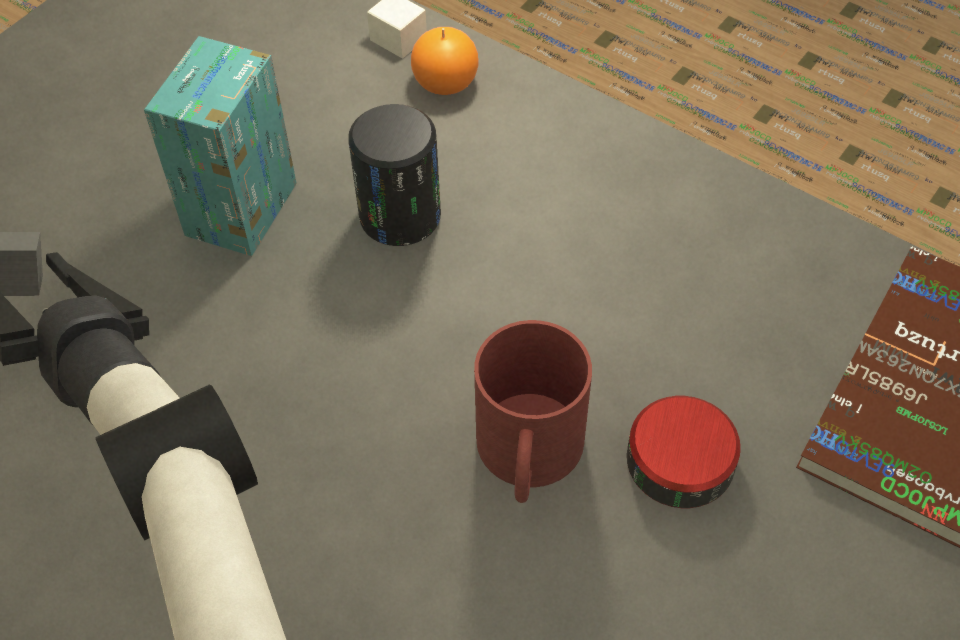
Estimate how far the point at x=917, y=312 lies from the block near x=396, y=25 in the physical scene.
56.0 centimetres

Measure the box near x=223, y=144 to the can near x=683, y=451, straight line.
43.4 centimetres

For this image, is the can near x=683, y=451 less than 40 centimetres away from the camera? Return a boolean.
false

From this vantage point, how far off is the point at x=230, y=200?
105.1 centimetres

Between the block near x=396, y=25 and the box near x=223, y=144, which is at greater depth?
the block

